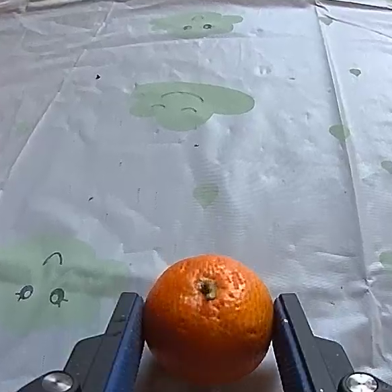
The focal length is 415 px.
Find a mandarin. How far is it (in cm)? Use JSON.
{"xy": [208, 319], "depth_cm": 10.5}
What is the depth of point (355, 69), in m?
0.240
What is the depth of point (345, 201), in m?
0.171
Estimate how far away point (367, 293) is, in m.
0.141
